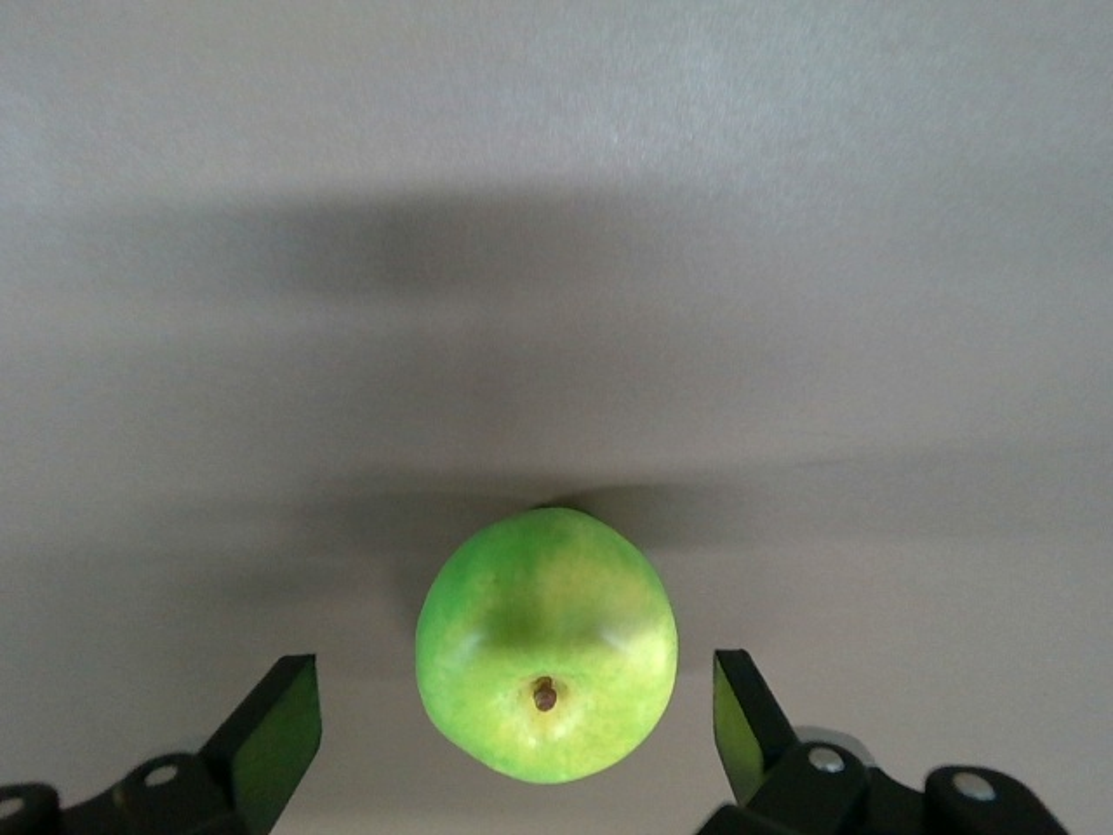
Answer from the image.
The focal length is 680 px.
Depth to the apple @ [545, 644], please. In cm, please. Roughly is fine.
I'd estimate 18 cm.

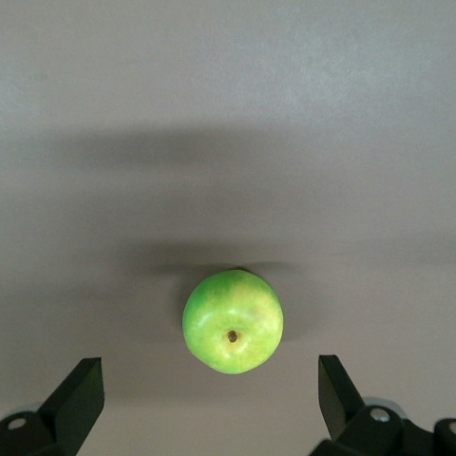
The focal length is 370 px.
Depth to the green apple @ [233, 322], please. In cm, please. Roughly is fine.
I'd estimate 27 cm.

